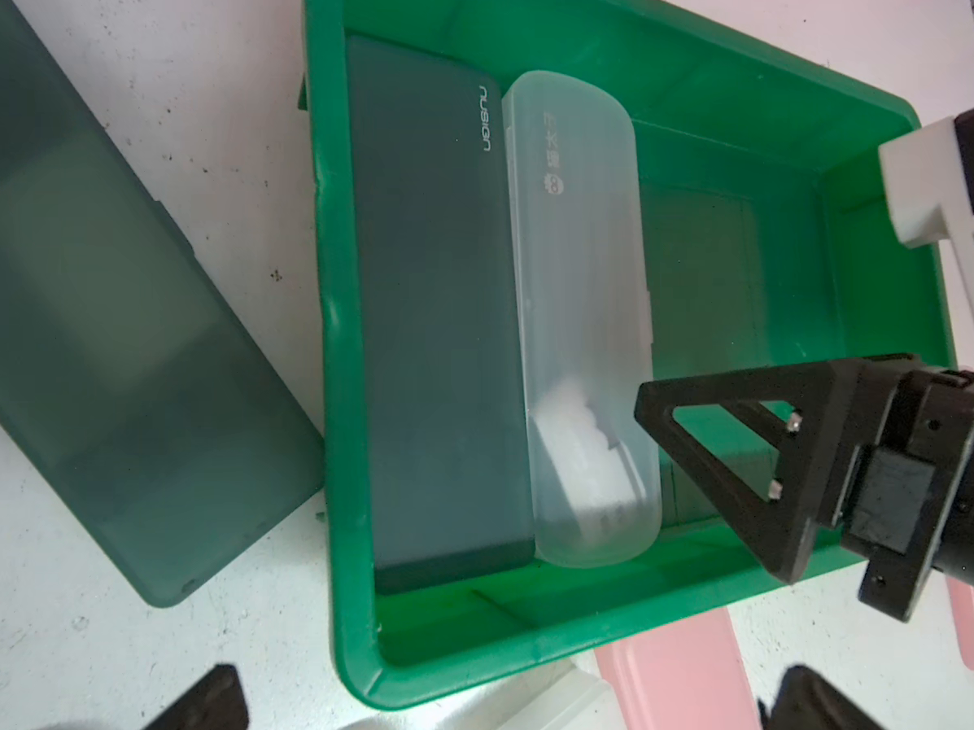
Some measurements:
Query: If the image were flipped top to bottom before planning, on which side, left or right, would the flat dark green case @ [2, 245] appear?
Result: left
Query: Moving the flat dark green case @ [2, 245] away from the photo's centre by pushing: which side is the pusher on, right or left?
Result: right
